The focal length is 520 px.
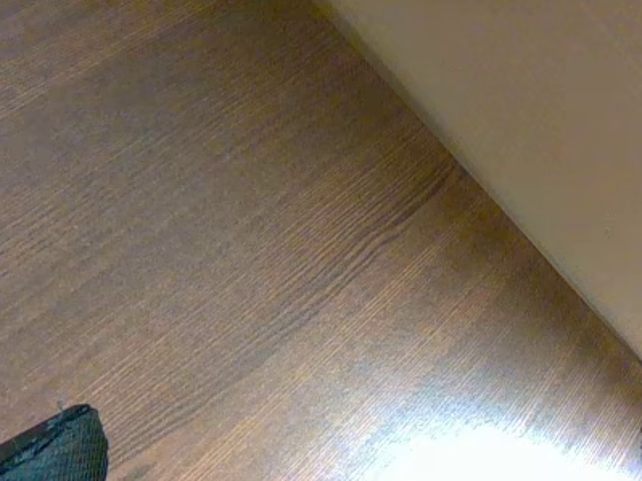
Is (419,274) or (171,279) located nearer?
(171,279)

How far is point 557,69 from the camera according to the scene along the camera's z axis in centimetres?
38.7

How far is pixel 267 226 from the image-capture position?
1.470 feet

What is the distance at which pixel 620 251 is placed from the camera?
1.431 ft

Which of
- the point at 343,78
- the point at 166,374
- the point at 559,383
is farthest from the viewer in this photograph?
the point at 343,78

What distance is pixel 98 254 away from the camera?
0.411 meters

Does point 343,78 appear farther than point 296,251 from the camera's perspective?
Yes

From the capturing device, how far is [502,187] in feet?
1.643

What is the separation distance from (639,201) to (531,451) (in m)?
0.229

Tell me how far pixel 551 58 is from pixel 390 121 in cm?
16.6

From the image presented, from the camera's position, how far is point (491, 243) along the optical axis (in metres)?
0.495

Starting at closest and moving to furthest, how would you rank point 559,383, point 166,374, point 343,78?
point 166,374 → point 559,383 → point 343,78

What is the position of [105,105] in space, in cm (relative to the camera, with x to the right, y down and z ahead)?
(-18.0, -11.3, 44.9)

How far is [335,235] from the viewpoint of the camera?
460 mm

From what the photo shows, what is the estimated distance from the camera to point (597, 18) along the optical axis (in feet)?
1.124

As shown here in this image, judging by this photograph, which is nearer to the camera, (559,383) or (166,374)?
(166,374)

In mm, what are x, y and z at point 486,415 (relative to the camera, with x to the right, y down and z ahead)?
(143, 151, 440)

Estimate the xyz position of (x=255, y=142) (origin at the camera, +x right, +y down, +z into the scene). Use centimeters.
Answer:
(-5.8, -8.7, 47.0)

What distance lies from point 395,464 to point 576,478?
6.74 inches

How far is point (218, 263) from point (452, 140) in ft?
0.853

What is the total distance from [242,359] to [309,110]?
0.237 m

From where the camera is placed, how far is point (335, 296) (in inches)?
17.41

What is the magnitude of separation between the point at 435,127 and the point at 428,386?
25.2cm
